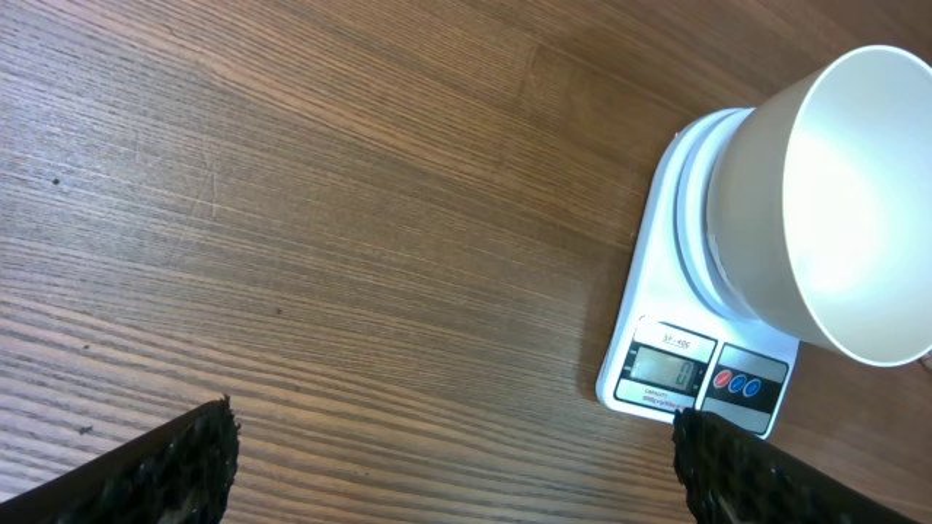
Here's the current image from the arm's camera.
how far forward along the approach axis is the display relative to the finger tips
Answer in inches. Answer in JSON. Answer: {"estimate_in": 6.6}
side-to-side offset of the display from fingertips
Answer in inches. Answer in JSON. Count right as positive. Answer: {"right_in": 4.8}
